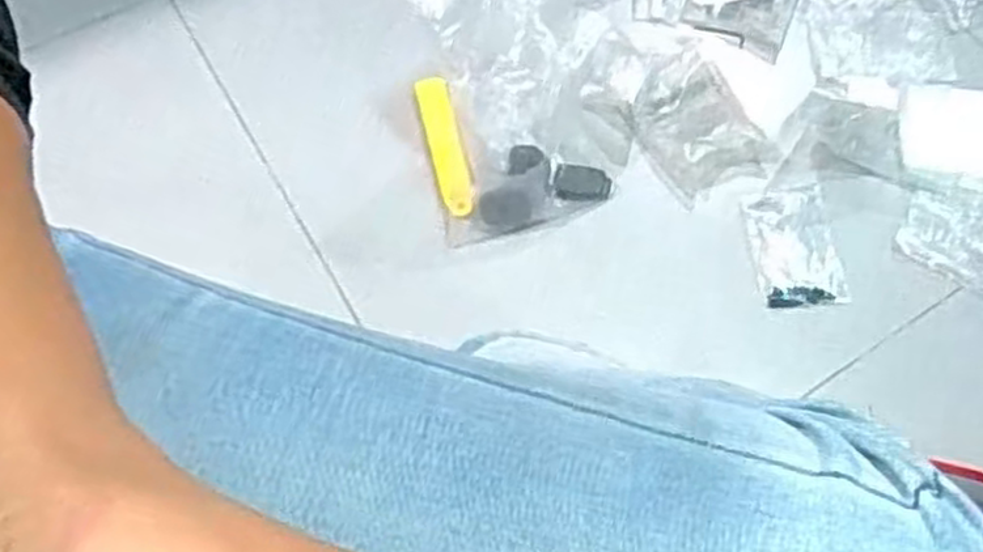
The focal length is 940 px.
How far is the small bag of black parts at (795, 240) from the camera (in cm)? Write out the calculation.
Edge pixels: (775, 191), (808, 308)
True size ≈ 9.6 cm
Size in the image = √((808 - 775)² + (308 - 191)²) = 122 px
Depth = focal length × true size / size in the image = 940 × 9.6 / 122 = 74.0 cm
